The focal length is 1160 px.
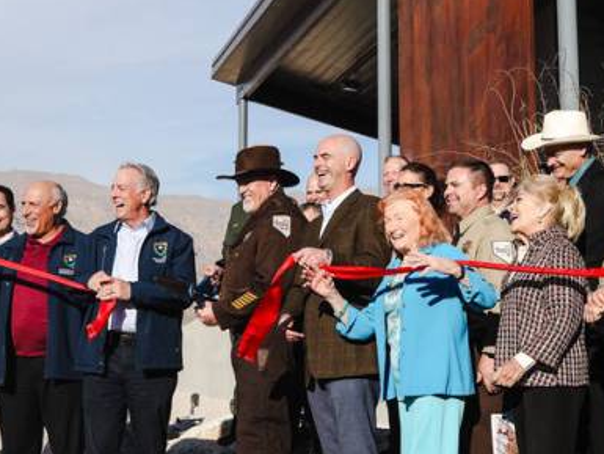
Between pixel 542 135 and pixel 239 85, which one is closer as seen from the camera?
pixel 542 135

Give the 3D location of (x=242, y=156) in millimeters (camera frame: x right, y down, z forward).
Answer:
(-329, -393, 6433)

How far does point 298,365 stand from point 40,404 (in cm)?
160

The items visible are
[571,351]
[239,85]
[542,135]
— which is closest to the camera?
[571,351]

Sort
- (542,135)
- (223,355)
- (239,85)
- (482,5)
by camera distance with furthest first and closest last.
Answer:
(239,85), (223,355), (482,5), (542,135)

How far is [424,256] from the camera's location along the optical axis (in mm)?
5273

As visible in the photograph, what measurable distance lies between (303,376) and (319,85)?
16.9 meters

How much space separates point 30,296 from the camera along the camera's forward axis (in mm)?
6872

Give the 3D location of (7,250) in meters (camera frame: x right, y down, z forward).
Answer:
(-1.76, 0.13, 7.04)

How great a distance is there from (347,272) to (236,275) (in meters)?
0.77

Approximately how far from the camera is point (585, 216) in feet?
17.9

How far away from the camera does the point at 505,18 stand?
10114 mm

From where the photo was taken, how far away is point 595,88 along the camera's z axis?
1796cm

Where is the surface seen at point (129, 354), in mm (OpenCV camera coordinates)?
(-933, 682, 6419)

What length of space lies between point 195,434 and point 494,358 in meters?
4.57

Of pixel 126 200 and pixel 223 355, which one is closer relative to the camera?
pixel 126 200

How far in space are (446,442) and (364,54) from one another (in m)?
15.5

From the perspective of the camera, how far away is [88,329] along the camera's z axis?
640 cm

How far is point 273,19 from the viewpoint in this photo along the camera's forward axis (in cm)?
1906

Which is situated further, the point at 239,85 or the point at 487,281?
the point at 239,85

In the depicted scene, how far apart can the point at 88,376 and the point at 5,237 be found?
3.90 ft

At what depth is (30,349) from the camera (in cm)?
683

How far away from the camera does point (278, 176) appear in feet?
21.2
